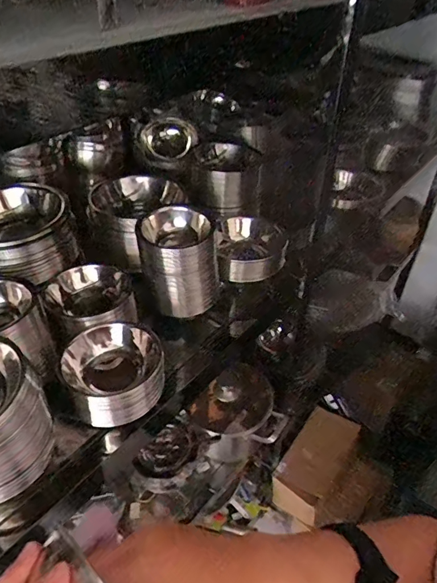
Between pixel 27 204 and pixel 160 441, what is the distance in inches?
22.77

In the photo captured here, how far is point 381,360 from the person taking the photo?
4.392 feet

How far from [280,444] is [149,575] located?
1276 mm

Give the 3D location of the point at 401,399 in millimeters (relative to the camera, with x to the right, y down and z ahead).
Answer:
(581, 343, 1374)

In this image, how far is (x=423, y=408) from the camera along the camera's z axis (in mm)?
1338

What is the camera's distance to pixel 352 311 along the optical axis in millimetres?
1398

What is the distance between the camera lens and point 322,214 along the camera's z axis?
1104mm

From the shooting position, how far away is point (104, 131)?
34.71 inches

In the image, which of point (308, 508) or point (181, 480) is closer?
point (181, 480)

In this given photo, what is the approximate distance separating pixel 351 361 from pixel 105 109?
1.043 m

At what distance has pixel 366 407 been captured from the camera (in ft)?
4.768

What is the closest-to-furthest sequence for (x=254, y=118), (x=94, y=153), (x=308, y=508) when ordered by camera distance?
(x=94, y=153)
(x=254, y=118)
(x=308, y=508)

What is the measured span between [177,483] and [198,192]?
61.8 centimetres

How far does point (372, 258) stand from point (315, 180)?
54.0 cm

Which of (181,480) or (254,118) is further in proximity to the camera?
(254,118)

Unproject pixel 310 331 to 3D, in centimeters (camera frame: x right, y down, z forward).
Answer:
(29.9, 13.0, 139.8)

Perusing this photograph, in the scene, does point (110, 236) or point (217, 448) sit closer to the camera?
point (110, 236)

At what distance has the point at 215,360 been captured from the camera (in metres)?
1.019

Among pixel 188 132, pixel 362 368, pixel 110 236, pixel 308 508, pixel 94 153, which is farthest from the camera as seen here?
pixel 362 368

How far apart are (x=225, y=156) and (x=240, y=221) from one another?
6.76 inches

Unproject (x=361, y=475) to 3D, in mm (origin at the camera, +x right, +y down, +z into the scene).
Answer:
(467, 601, 1413)

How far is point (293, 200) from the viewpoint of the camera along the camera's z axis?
3.965ft

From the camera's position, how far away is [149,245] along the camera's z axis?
65.0 cm
